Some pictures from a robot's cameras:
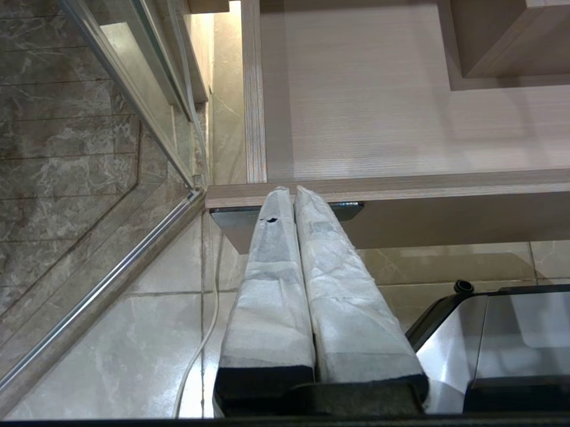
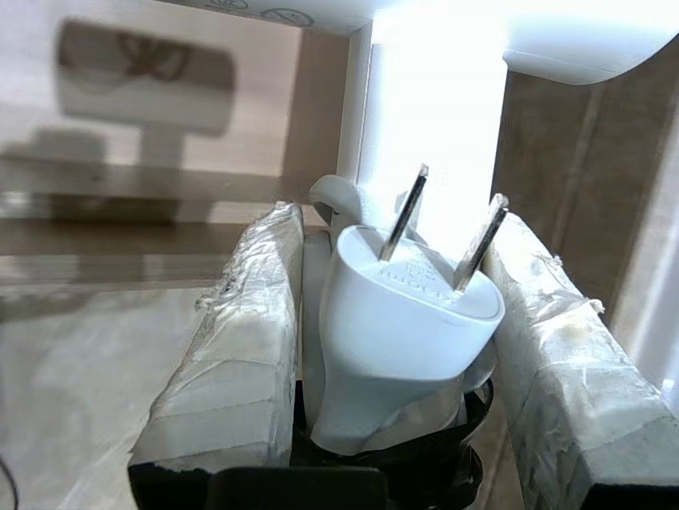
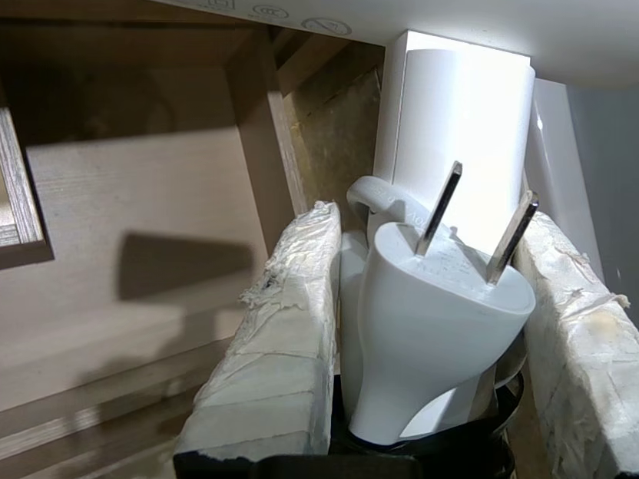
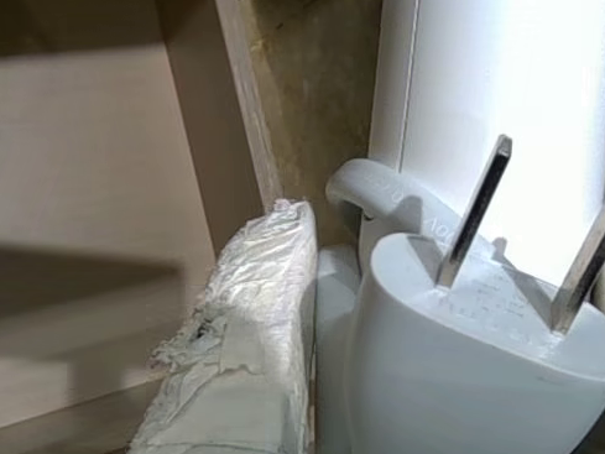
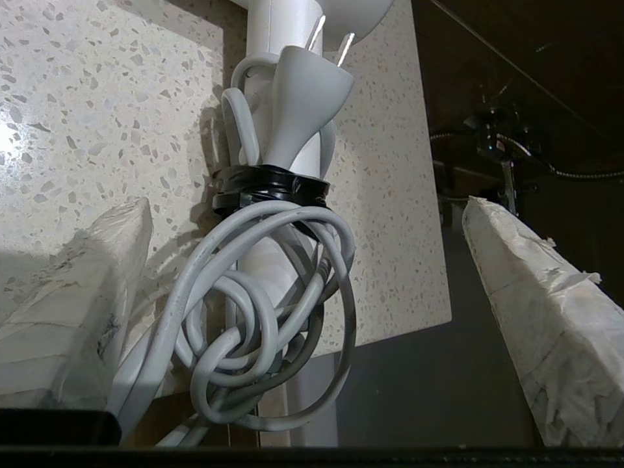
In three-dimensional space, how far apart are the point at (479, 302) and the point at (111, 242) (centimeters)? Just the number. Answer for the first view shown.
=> 56.1
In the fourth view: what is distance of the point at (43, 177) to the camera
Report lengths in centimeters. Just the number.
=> 62.4
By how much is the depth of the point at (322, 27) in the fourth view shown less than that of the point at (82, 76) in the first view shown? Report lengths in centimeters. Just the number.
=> 12.3
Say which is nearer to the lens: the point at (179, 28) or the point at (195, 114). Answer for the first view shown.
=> point at (179, 28)
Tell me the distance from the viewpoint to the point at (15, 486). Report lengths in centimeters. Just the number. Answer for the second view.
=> 57.9
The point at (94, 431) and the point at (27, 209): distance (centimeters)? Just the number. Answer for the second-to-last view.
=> 17.2
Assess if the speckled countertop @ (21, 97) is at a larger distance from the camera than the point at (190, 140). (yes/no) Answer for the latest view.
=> no
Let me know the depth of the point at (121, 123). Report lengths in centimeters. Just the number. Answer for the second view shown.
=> 42.8
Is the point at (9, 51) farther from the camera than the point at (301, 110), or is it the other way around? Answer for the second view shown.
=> point at (301, 110)
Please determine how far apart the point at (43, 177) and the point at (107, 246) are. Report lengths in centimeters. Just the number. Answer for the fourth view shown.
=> 6.9
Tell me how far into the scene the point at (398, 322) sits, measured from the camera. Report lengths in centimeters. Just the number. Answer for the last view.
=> 26.8
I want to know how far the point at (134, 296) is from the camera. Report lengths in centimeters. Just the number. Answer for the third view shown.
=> 60.1
